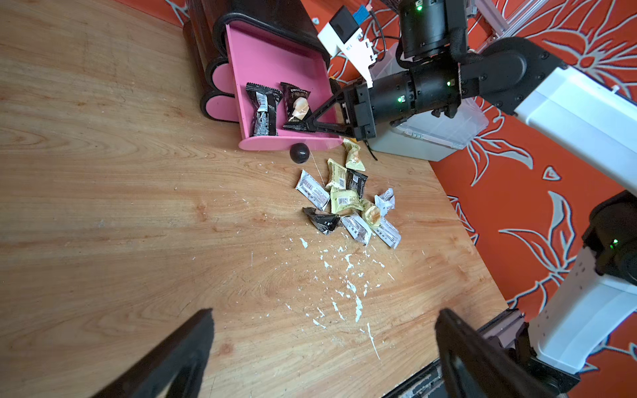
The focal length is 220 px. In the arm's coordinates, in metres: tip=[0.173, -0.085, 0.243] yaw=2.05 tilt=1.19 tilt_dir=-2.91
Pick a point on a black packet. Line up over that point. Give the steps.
Black packet: at (266, 97)
Where the gripper would land: (216, 353)
Gap right in the picture ~ -0.031 m (measured in the arm's xy plane; from this camera angle, the point appears right of the landing spot)
Gap up in the picture ~ 0.268 m
Picture right, in the arm's axes = (cos(yaw), sin(yaw)) = (cos(2.05), sin(2.05)) = (-0.461, 0.887)
Picture up, in the arm's axes = (-sin(yaw), cos(yaw)) = (-0.887, -0.461)
Move = gap right * picture right + gap up * picture up = -0.031 * (-0.461, 0.887) + 0.268 * (-0.887, -0.461) = (-0.223, -0.151) m
Goal = tip + move = (0.173, -0.085) + (-0.223, -0.151) = (-0.050, -0.236) m
Length of the move = sqrt((-0.223)**2 + (-0.151)**2) = 0.269 m
Lined up already (within 0.02 m)? 0.269 >= 0.02, so no
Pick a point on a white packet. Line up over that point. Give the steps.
White packet: at (310, 188)
Where the gripper would land: (216, 353)
Gap right in the picture ~ 0.104 m
Gap up in the picture ~ 0.252 m
Picture right, in the arm's axes = (cos(yaw), sin(yaw)) = (cos(2.05), sin(2.05)) = (-0.461, 0.887)
Picture up, in the arm's axes = (-sin(yaw), cos(yaw)) = (-0.887, -0.461)
Move = gap right * picture right + gap up * picture up = 0.104 * (-0.461, 0.887) + 0.252 * (-0.887, -0.461) = (-0.271, -0.024) m
Goal = tip + move = (0.173, -0.085) + (-0.271, -0.024) = (-0.098, -0.109) m
Length of the move = sqrt((-0.271)**2 + (-0.024)**2) = 0.272 m
Lined up already (within 0.02 m)? 0.272 >= 0.02, so no
